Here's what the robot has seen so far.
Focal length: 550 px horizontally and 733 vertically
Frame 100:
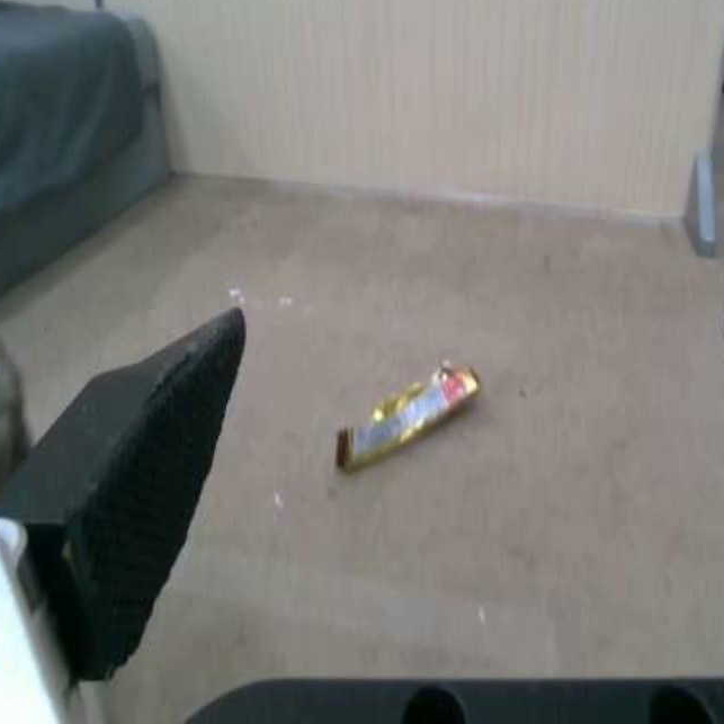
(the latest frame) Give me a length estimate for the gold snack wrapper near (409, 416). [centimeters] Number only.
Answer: 19.8
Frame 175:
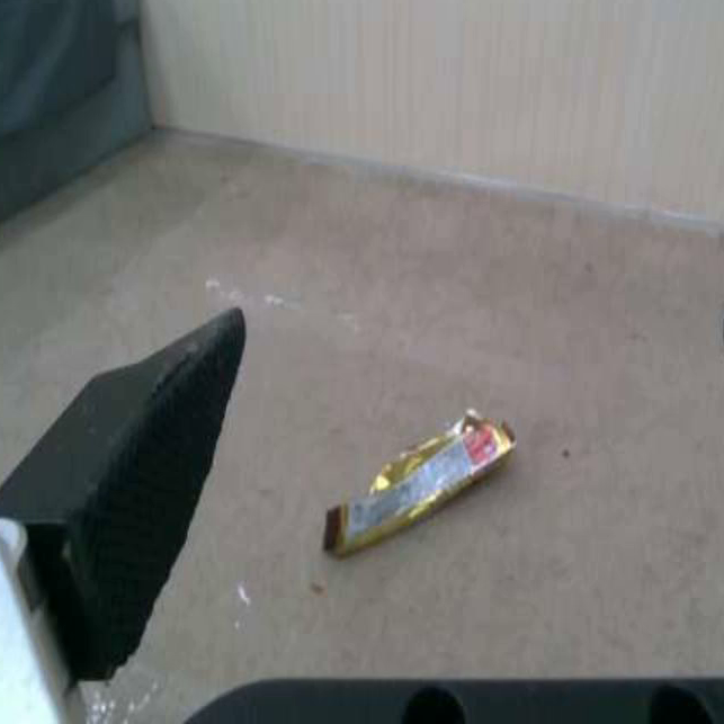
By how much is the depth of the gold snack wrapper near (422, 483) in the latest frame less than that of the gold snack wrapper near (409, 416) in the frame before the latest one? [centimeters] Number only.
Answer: 17.9
